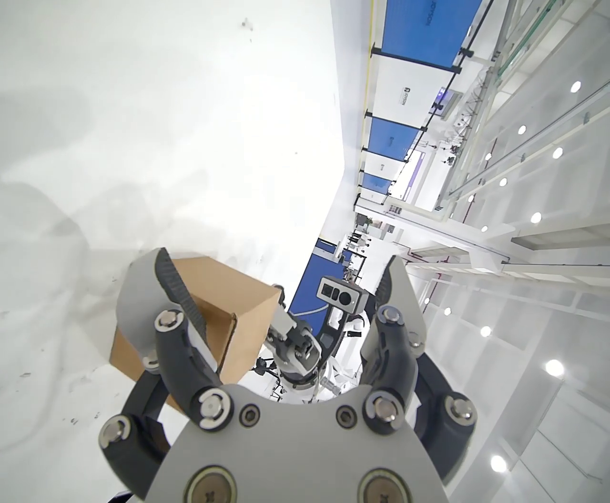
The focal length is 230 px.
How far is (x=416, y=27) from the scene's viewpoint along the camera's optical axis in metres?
2.288

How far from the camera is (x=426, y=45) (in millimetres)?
2422

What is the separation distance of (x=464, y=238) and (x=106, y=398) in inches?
283.93

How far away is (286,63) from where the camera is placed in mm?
214

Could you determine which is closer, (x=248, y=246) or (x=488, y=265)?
(x=248, y=246)

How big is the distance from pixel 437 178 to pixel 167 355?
7850 millimetres

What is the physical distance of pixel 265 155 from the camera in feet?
0.818

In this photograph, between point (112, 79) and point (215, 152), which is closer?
point (112, 79)

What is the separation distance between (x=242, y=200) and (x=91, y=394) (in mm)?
206

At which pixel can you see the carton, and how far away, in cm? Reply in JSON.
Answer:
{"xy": [228, 310], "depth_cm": 14.1}

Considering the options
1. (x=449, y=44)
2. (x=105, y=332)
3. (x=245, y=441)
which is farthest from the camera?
(x=449, y=44)

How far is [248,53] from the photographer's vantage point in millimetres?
165

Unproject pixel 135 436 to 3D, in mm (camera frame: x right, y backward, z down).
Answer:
(-49, -64, 54)

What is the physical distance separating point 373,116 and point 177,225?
181.62 inches

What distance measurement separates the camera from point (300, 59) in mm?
234

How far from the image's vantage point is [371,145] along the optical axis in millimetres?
4578

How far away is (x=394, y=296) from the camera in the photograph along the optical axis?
0.097 metres

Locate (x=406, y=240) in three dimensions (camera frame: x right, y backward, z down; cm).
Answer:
(351.2, -725.9, -54.4)
